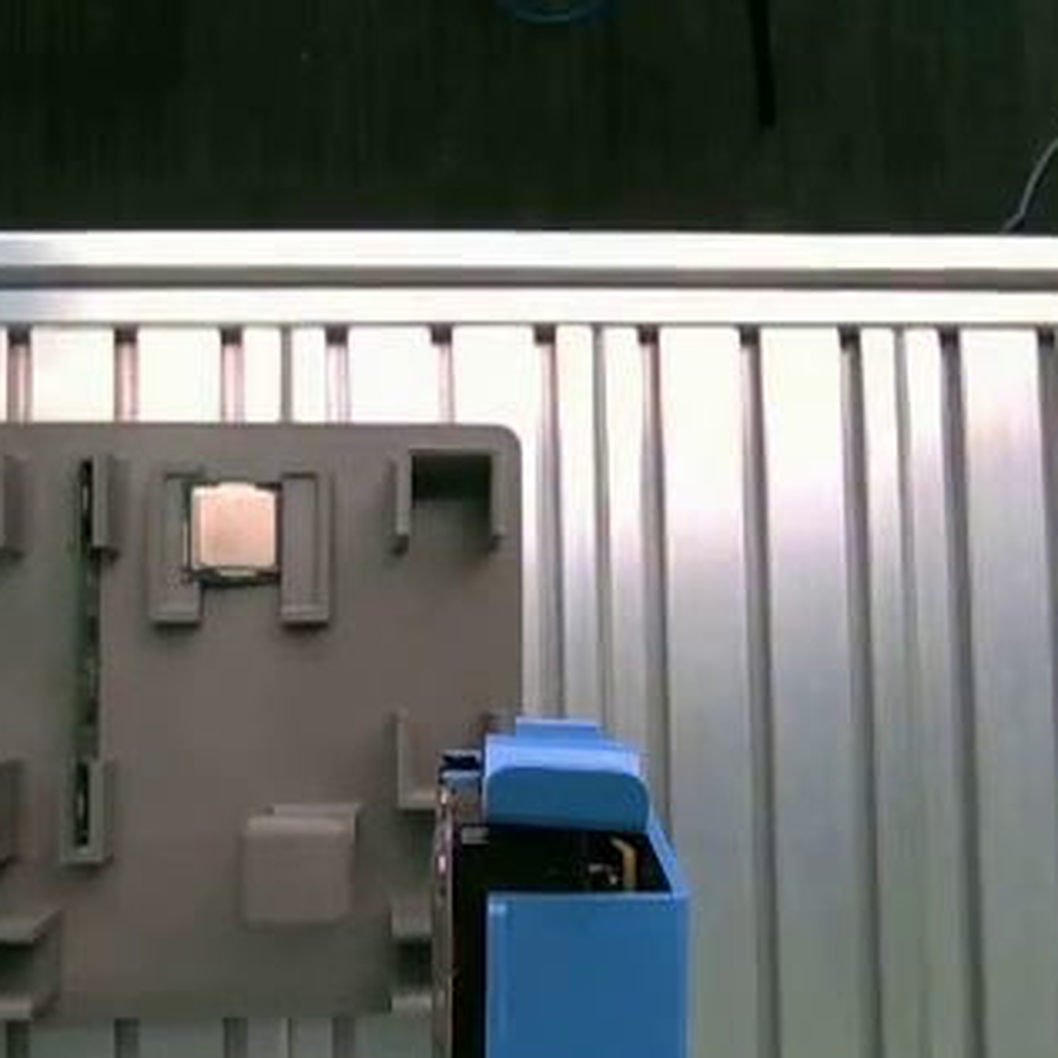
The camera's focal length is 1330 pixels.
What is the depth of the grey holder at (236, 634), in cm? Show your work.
True span ≈ 21.3 cm
Edge pixels: (237, 426), (237, 1012)
Apparent span = 1012 - 426 = 586 px
Depth = focal length * true span / apparent span = 1330 * 21.3 / 586 = 48.3 cm
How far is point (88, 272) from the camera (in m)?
0.50
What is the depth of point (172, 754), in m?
0.48
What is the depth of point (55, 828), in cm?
47.5
